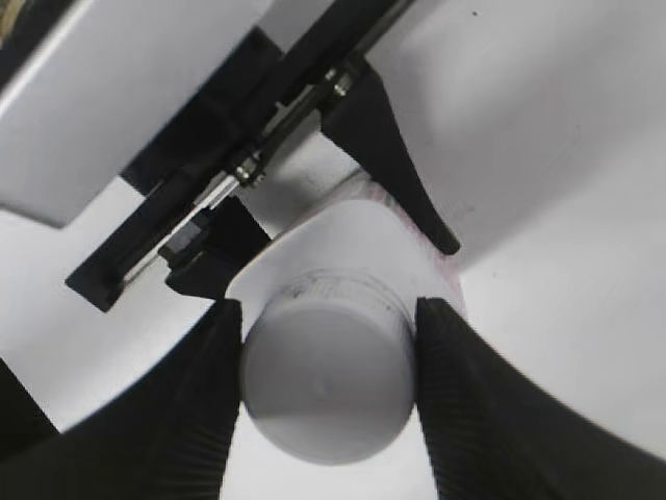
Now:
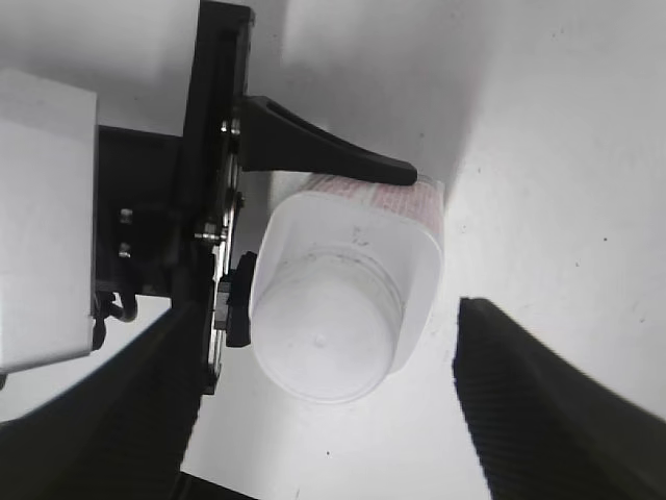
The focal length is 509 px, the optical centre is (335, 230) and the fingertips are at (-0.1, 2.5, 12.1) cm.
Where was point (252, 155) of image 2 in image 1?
[340, 126]
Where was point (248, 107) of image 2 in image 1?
[366, 77]
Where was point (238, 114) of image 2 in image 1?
[352, 75]
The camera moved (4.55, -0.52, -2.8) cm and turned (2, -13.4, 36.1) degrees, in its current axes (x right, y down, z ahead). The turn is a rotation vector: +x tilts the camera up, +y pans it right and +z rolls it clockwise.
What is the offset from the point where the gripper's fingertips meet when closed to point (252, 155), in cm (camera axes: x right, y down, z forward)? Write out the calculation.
Same point in image 1: (340, 126)
Lens distortion: small
Corrected for the turn = (340, 126) rotated by (-2, 13.4, -36.1) degrees = (395, 123)
Disparity in x = 395 - 252 = 143 px
Pixels from centre = 395 - 335 = 60 px
Depth = (focal length * move right - pixels from centre * move ahead) / disparity = (509 * 4.55 - 60 * (-2.8)) / 143 = (2315.95 - (-168)) / 143 = 2483.95 / 143 = 17.4 cm
Right of the camera = (x - centre x) * depth / focal length = (252 - 335) * 17.4 / 509 = -2.8 cm
Down from the camera = (y - centre y) * depth / focal length = (155 - 230) * 17.4 / 509 = -2.6 cm
From the fingertips = (right, down, depth) - fingertips = (-2.8, -2.6, 17.4) - (-0.1, 2.5, 12.1) = (-2.7, -5.1, 5.3) cm
Between the fingers? no
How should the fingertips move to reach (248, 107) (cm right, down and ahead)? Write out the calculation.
Same point in image 1: (366, 77)
Lens distortion: small
Corrected for the turn = (366, 77) rotated by (-2, 13.4, -36.1) degrees = (387, 67)
Disparity in x = 387 - 248 = 139 px
Pixels from centre = 387 - 335 = 52 px
Depth = (focal length * move right - pixels from centre * move ahead) / disparity = (509 * 4.55 - 52 * (-2.8)) / 139 = (2315.95 - (-145.6)) / 139 = 2461.55 / 139 = 17.7 cm
Right of the camera = (x - centre x) * depth / focal length = (248 - 335) * 17.7 / 509 = -3.0 cm
Down from the camera = (y - centre y) * depth / focal length = (107 - 230) * 17.7 / 509 = -4.3 cm
From the fingertips = (right, down, depth) - fingertips = (-3.0, -4.3, 17.7) - (-0.1, 2.5, 12.1) = (-2.9, -6.8, 5.6) cm
Between the fingers? no
